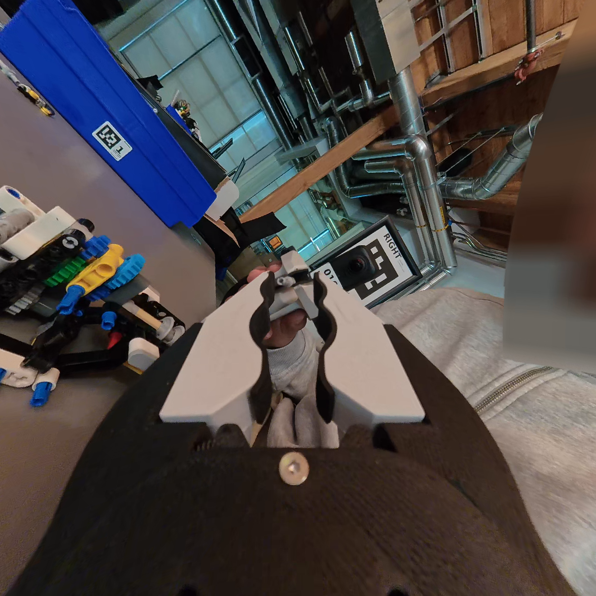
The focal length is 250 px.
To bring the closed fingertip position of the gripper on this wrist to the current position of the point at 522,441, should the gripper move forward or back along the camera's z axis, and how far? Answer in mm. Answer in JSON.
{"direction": "forward", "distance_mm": 51}

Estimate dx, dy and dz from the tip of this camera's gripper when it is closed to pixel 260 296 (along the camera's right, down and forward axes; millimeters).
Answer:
(-17, 14, -43)

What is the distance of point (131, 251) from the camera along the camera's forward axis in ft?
0.869

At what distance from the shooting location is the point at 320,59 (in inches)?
146.22

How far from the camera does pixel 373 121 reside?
2.779 metres

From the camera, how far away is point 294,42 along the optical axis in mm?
3577

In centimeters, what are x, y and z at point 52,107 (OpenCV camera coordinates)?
(-32.2, -25.1, 32.9)

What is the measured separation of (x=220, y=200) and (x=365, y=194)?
3836 mm

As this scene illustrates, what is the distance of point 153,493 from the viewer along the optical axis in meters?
0.047

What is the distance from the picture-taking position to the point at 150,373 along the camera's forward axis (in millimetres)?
74

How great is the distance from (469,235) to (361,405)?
3.596 m

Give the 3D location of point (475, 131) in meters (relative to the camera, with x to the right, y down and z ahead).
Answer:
(1.964, -1.840, 2.768)

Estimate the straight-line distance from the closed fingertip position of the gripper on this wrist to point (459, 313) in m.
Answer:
0.280

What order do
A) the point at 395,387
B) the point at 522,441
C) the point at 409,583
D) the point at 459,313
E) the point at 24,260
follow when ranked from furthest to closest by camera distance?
the point at 459,313 > the point at 522,441 > the point at 24,260 > the point at 395,387 > the point at 409,583

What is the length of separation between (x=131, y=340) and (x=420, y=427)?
0.438ft

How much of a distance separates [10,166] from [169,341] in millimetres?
187

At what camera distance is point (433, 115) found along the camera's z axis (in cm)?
281.7

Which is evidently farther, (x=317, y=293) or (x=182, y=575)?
(x=317, y=293)

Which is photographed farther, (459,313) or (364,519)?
(459,313)

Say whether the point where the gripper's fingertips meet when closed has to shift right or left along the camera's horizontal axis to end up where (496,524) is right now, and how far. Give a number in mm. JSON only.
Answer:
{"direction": "right", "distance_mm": 36}

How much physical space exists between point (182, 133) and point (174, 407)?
1.609 feet

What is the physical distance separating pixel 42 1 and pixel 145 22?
708.9 centimetres

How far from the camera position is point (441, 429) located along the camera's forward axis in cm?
6.1

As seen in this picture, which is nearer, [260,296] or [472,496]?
[472,496]

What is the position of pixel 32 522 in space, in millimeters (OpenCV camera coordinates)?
(-89, 75, 84)

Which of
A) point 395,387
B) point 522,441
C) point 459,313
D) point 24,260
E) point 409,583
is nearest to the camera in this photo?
point 409,583

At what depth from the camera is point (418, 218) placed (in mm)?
2906
